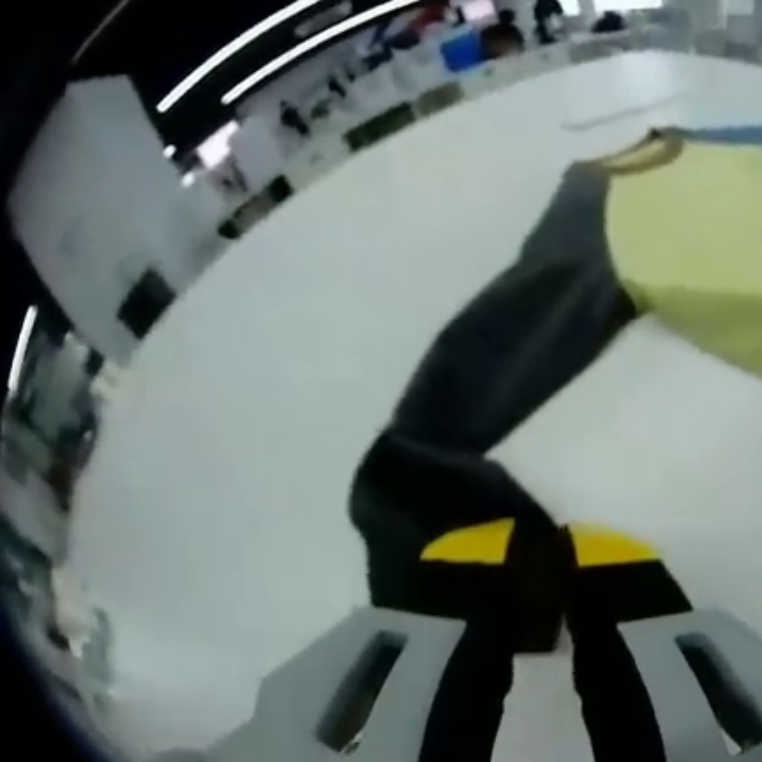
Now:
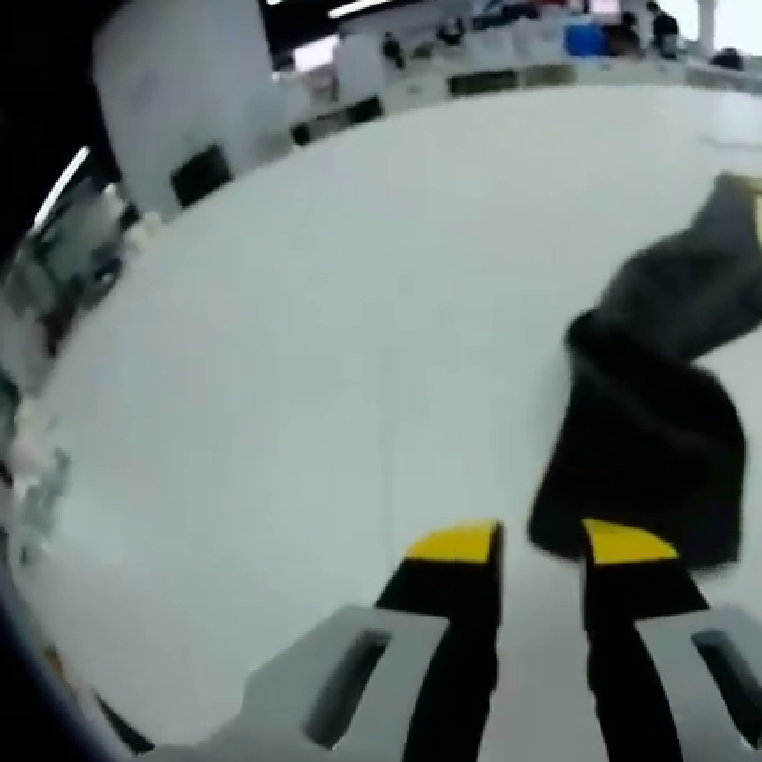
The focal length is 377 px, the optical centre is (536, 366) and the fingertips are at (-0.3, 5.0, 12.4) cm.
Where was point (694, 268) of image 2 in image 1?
[531, 301]
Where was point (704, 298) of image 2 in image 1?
[532, 342]
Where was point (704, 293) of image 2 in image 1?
[536, 333]
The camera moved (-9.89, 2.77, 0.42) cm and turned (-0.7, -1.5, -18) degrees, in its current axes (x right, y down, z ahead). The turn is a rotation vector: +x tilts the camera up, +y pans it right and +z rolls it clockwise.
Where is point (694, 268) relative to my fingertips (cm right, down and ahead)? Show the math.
In image 1: (531, 301)
Lens distortion: too large to triangulate
Estimated depth ≈ 23.5 cm
Right of the camera ≈ 10.7 cm
Down from the camera ≈ -6.6 cm
Offset = (right, down, depth) - fingertips = (10.7, -6.6, 23.5) - (-0.3, 5.0, 12.4) = (11.0, -11.6, 11.1) cm
Would the fingertips close on that exact spot? no
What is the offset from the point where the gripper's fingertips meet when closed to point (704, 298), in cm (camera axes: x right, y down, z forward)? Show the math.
In image 1: (532, 342)
Lens distortion: too large to triangulate
Estimated depth ≈ 21.6 cm
Right of the camera ≈ 10.5 cm
Down from the camera ≈ -4.2 cm
Offset = (right, down, depth) - fingertips = (10.5, -4.2, 21.6) - (-0.3, 5.0, 12.4) = (10.8, -9.2, 9.2) cm
Would the fingertips close on that exact spot? no
